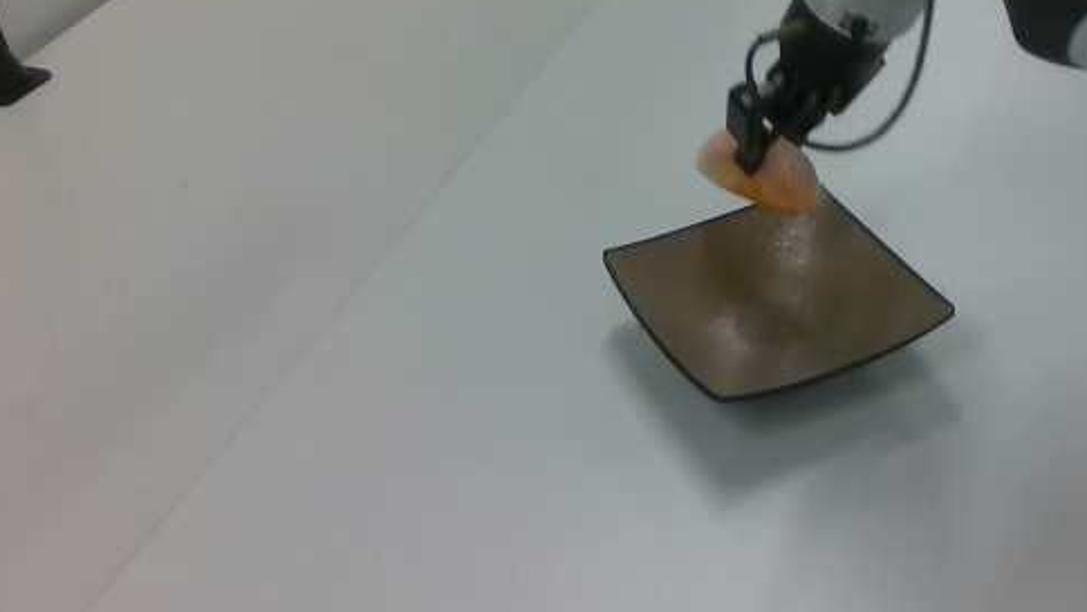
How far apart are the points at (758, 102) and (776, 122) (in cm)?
4.4
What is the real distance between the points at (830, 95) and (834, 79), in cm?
5.8
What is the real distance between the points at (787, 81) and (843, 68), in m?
0.044
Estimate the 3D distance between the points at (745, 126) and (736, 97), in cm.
2.5
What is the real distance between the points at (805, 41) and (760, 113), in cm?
6.4
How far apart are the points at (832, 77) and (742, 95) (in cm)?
6.4
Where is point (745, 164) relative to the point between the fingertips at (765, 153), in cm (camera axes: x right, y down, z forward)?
-1.8, 1.0, -2.6
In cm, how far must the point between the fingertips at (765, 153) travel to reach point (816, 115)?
5.7
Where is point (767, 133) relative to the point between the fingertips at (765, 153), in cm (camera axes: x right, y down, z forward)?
-0.4, -1.2, -6.2
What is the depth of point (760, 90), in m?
0.956
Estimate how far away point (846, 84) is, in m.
0.942
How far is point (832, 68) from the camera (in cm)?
92.8
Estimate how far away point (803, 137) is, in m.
1.053
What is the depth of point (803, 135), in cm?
105.2
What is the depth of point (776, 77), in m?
0.960
